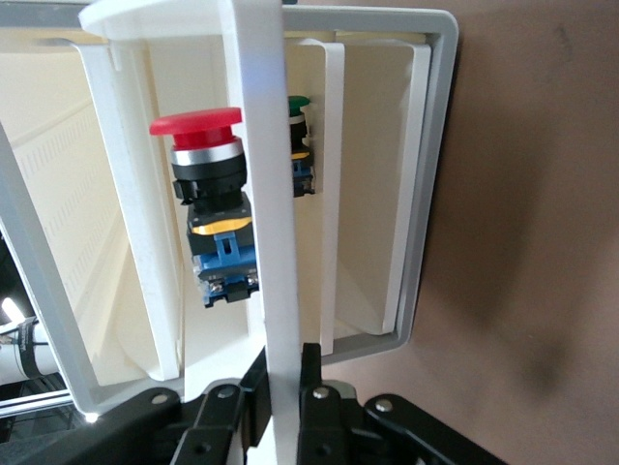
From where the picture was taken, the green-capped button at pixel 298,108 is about 29.3 centimetres away.
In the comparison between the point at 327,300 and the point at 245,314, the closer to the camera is the point at 327,300.
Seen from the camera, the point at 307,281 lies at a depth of 33.2 centimetres.
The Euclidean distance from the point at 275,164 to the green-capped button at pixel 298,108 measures 20.3 centimetres.
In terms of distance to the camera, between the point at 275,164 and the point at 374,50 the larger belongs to the point at 374,50.
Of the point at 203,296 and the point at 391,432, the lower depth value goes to the point at 391,432.
